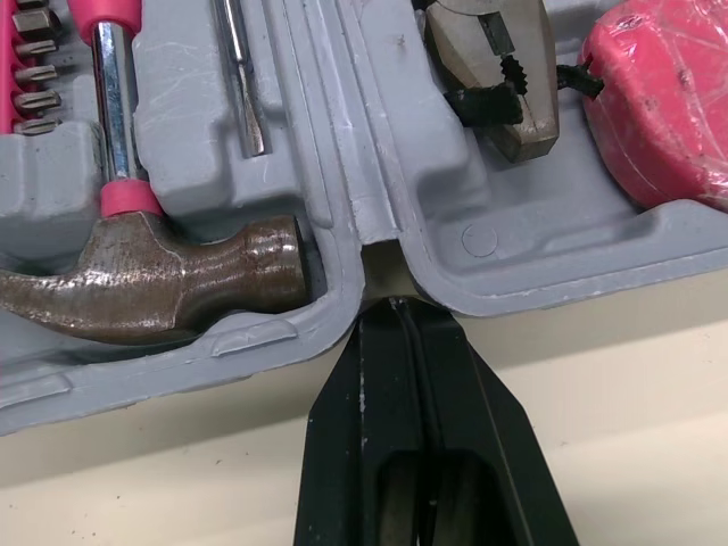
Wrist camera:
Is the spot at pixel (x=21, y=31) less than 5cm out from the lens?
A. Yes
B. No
B.
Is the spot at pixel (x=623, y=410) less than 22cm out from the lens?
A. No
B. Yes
B.
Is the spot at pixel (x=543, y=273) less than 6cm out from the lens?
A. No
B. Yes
A.
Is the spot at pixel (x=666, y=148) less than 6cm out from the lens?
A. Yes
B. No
B.
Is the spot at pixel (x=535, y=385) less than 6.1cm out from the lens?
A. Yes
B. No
B.
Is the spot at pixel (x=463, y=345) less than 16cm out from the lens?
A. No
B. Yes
B.
